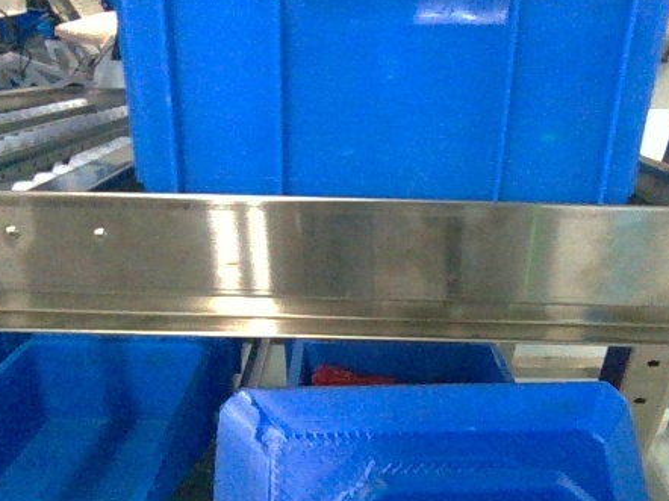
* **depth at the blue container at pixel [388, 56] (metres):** 0.365
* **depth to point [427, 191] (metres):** 0.392
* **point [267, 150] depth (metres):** 0.388
